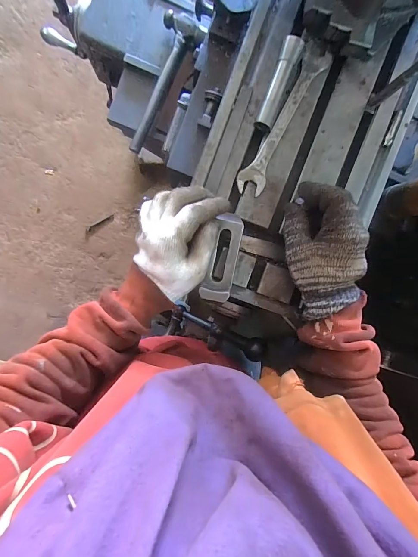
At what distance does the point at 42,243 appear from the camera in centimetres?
120.7

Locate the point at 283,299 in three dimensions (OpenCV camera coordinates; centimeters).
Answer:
(10.4, 2.9, 39.9)

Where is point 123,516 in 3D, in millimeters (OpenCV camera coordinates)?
(-43, 120, 144)

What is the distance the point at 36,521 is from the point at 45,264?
4.099 ft

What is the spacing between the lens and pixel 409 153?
21.85 inches

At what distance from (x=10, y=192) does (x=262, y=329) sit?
112.5cm

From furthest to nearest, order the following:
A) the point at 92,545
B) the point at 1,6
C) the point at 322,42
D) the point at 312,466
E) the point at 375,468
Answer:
1. the point at 1,6
2. the point at 322,42
3. the point at 375,468
4. the point at 312,466
5. the point at 92,545

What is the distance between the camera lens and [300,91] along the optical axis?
1.202 ft

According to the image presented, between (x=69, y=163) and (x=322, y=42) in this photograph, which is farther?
(x=69, y=163)

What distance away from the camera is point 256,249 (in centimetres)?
41.6

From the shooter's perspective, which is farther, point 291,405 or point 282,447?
point 291,405

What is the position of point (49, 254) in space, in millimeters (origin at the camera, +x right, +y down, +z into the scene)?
(-672, -103, 1208)

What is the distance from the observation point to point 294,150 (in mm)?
378

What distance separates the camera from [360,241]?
1.019ft

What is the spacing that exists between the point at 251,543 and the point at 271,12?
51.6 cm

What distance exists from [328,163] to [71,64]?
1.186 m

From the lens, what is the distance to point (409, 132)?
22.10 inches

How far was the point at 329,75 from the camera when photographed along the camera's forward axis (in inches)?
14.67

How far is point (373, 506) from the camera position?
0.587 feet

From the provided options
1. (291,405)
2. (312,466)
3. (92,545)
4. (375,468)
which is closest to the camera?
(92,545)

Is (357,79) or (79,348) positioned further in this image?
(357,79)

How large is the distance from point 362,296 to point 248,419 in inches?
8.56

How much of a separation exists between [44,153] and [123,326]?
1.150 metres
